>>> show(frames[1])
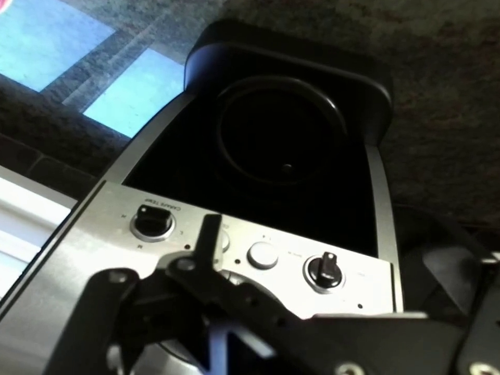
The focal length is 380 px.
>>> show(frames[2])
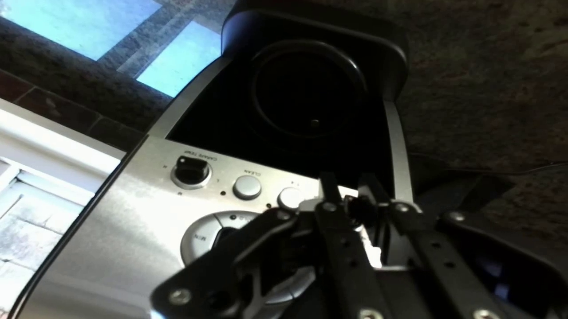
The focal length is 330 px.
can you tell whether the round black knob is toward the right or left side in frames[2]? Left
